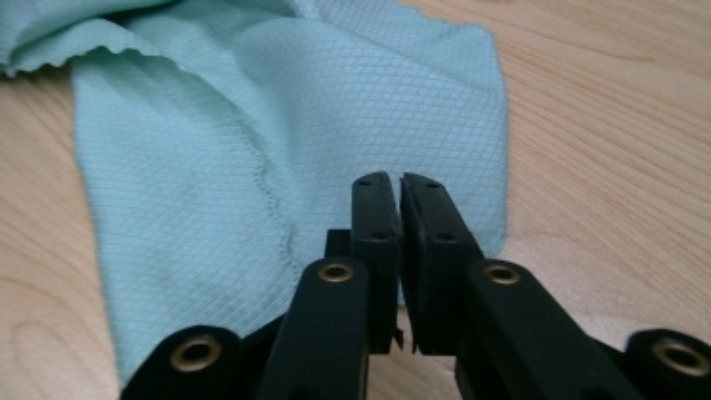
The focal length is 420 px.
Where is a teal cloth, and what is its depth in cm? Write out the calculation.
Position in the image: (270, 85)
Edges: (81, 167), (482, 29)
Apparent size = √((482 − 81)² + (167 − 29)²) = 424 px
True size ≈ 16.5 cm
Depth = focal length × true size ÷ apparent size = 420 × 16.5 ÷ 424 = 16.3 cm
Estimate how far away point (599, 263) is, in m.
0.13
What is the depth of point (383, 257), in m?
0.08
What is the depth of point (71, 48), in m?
0.17
